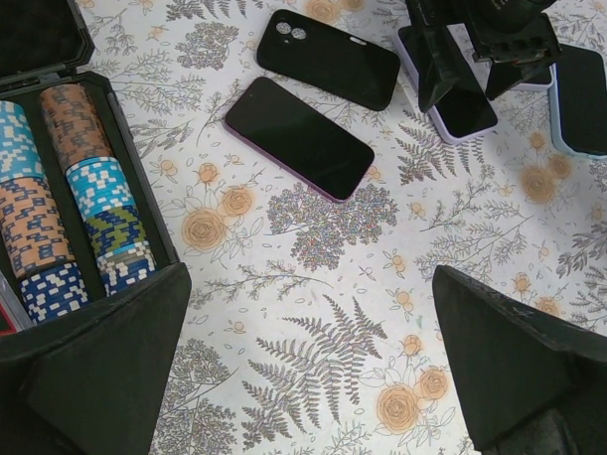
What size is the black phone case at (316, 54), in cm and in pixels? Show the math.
True size ≈ 15.3 cm
Edges: (263, 34), (395, 84)
Size in the image = √((395 - 263)² + (84 - 34)²) = 141 px
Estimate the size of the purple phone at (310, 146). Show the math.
True size ≈ 14.5 cm
Edges: (240, 97), (360, 180)
Size in the image = √((360 - 240)² + (180 - 97)²) = 146 px
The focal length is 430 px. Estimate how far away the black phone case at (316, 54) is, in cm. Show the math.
Depth = focal length · true size / size in the image = 430 · 15.3 / 141 = 46.7 cm
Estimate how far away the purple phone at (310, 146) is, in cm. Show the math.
Depth = focal length · true size / size in the image = 430 · 14.5 / 146 = 42.7 cm
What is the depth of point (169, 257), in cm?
32.9
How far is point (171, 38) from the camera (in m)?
0.440
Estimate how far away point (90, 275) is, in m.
0.312
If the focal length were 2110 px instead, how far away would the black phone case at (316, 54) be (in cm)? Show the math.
Depth = focal length · true size / size in the image = 2110 · 15.3 / 141 = 229.0 cm
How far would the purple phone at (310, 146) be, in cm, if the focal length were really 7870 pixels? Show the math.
Depth = focal length · true size / size in the image = 7870 · 14.5 / 146 = 781.6 cm
